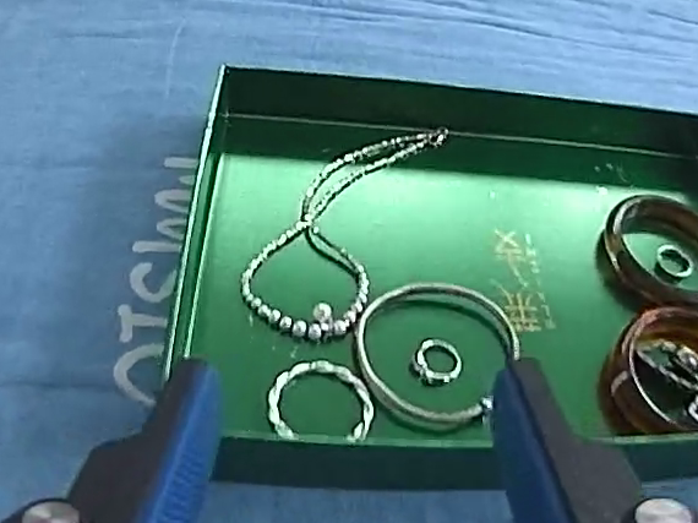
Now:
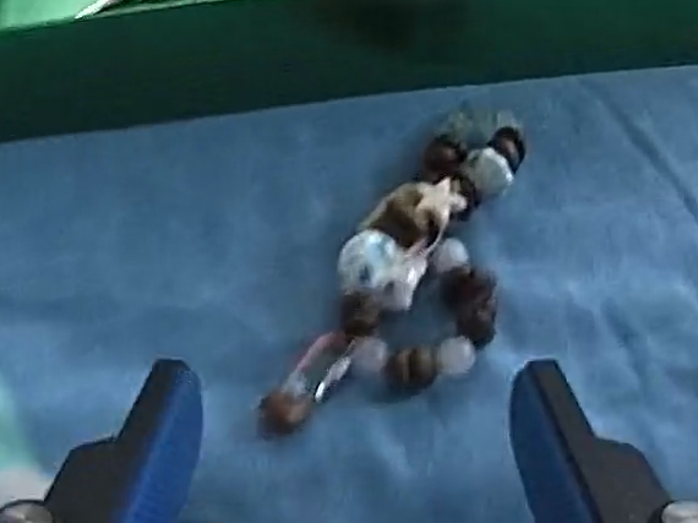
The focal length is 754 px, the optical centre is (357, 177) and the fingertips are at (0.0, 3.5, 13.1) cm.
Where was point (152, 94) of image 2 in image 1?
[336, 478]
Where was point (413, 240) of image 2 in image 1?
out of view
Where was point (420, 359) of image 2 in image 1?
out of view
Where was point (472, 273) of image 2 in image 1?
out of view
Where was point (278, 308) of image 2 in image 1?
out of view
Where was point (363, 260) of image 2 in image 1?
out of view
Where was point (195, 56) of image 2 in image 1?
[364, 463]
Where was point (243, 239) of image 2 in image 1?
out of view
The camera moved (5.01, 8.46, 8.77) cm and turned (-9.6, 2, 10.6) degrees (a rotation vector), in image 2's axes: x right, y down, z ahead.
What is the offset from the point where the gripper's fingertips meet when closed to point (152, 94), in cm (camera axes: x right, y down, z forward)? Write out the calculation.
In image 1: (336, 478)
Lens distortion: too large to triangulate
Estimated depth: about 18.1 cm
Right of the camera: about -5.1 cm
Down from the camera: about -2.0 cm
Offset = (right, down, depth) - fingertips = (-5.1, -2.0, 18.1) - (0.0, 3.5, 13.1) = (-5.1, -5.5, 5.0) cm
Between the fingers? no
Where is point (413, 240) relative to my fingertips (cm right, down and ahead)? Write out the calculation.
In image 1: out of view, so can't triangulate
Estimated depth: about 15.8 cm
Right of the camera = (x - centre x) * depth / focal length = (413 - 357) * 15.8 / 754 = 1.2 cm
Down from the camera = (y - centre y) * depth / focal length = (240 - 177) * 15.8 / 754 = 1.3 cm
Offset = (right, down, depth) - fingertips = (1.2, 1.3, 15.8) - (0.0, 3.5, 13.1) = (1.2, -2.2, 2.7) cm
Between the fingers? no
